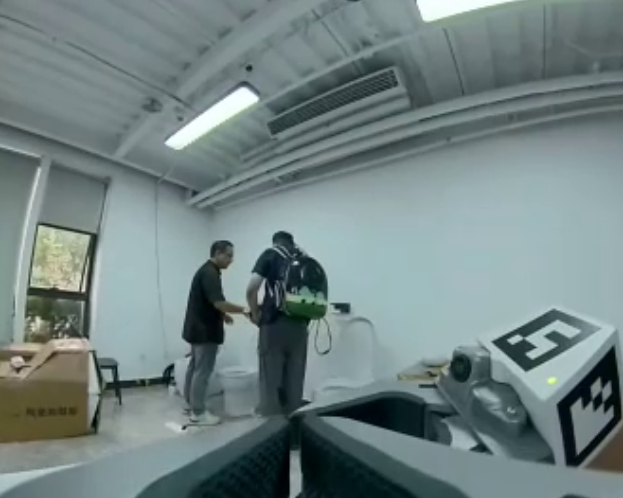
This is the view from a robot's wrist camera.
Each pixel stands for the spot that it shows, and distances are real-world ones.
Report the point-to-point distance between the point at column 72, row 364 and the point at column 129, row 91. 255 centimeters
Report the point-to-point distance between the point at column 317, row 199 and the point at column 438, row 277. 165 centimeters
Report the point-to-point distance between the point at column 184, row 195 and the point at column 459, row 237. 380 centimeters
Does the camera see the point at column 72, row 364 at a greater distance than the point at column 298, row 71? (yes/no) No
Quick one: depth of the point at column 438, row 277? 254 centimeters
